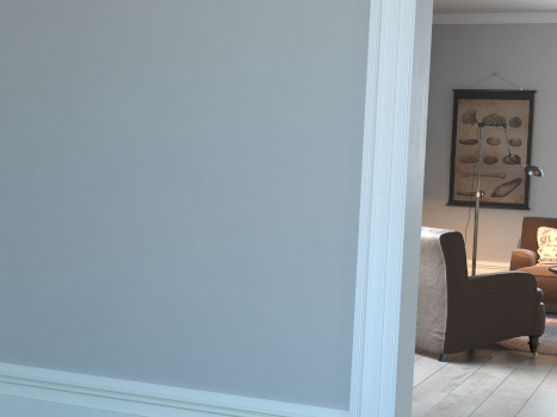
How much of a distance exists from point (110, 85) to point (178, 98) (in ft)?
0.86

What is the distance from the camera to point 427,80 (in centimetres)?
337

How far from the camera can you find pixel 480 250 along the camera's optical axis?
1033 cm

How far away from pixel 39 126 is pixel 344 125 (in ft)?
3.63

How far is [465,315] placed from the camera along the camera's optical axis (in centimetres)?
645

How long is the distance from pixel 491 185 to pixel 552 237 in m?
1.11

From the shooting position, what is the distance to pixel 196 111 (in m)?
3.45

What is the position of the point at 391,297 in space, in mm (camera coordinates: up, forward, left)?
(-267, 3207, -339)

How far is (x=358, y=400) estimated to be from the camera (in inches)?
127

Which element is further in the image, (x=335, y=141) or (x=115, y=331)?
(x=115, y=331)

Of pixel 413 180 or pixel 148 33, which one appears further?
pixel 148 33

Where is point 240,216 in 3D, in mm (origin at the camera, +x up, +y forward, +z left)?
(-25, 3396, 123)

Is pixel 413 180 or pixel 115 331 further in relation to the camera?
pixel 115 331

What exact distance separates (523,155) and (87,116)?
720 cm

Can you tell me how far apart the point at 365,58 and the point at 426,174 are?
7.37 meters

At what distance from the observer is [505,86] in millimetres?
10238

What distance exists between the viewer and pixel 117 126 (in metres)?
3.55

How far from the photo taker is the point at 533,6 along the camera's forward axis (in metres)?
9.74

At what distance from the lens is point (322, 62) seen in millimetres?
3294

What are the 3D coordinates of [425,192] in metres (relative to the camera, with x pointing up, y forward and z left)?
(0.16, 10.52, -1.44)

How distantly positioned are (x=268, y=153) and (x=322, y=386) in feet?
2.46
